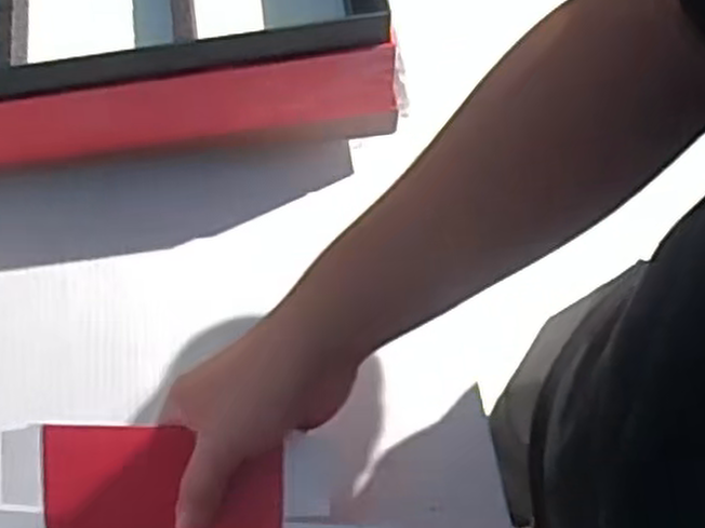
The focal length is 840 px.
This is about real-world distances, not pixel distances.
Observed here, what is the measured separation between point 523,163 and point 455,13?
1970 mm

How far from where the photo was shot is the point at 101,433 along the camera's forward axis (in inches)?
15.83

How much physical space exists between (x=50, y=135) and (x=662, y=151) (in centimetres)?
33.7

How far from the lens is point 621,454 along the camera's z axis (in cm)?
41.7

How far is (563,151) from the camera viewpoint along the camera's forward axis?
35.6cm

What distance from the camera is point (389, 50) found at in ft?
1.537

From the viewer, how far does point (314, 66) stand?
46.8 centimetres

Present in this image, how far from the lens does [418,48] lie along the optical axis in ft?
7.360

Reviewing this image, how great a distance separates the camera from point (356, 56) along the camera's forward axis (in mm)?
469

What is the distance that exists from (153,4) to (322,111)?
0.486 feet

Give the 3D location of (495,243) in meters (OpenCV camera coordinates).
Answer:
(0.062, -0.010, 0.370)

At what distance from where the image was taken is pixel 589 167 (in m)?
0.358

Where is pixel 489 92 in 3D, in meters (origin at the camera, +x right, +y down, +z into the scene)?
(0.058, -0.074, 0.361)

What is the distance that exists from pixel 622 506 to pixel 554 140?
0.587 ft

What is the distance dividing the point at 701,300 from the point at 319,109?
0.235 metres

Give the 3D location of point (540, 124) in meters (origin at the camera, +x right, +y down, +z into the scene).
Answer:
(0.078, -0.059, 0.356)

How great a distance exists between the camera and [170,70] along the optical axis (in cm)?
45.3

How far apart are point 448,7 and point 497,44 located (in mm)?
198
